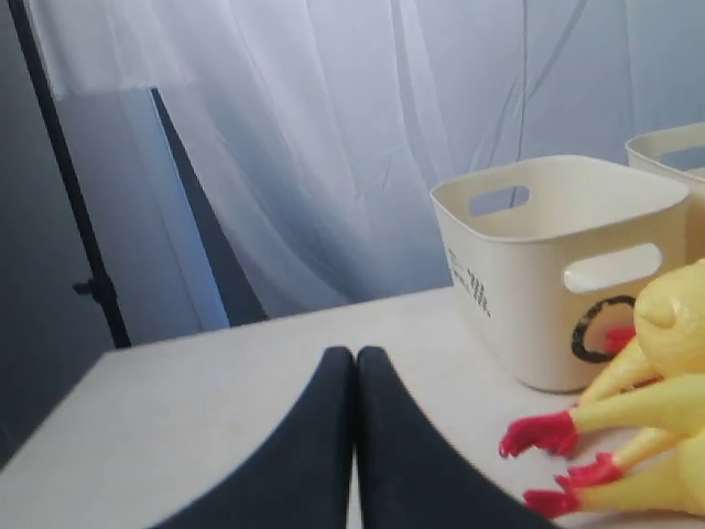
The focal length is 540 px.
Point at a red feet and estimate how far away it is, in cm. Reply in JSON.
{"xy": [549, 432], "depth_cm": 31.3}
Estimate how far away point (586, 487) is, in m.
0.33
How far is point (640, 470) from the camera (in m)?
0.34
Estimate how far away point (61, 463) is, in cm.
53.0
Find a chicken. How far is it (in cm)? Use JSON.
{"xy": [666, 347], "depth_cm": 34.9}
